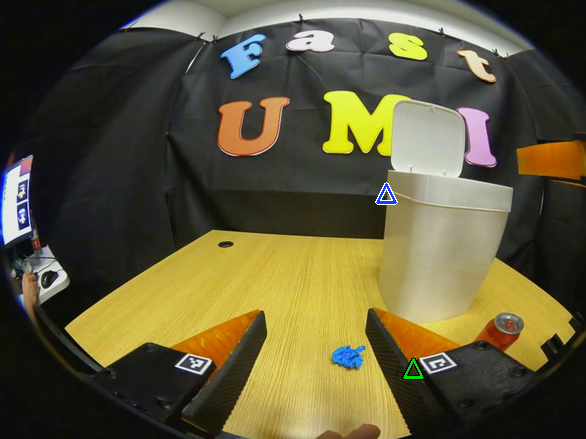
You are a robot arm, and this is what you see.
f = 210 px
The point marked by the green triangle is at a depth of 5.8 centimeters.
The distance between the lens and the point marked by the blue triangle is 66.3 centimeters.
